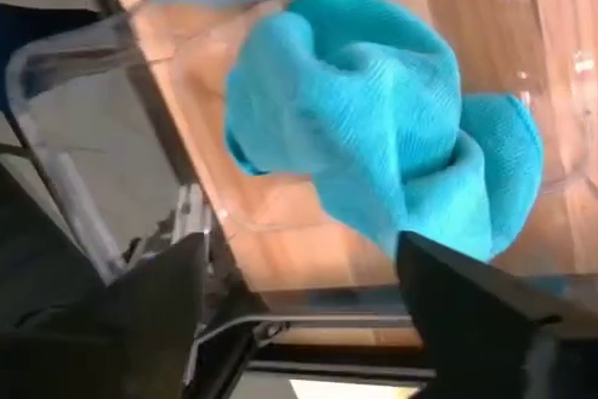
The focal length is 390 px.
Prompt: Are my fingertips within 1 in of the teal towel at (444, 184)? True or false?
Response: False.

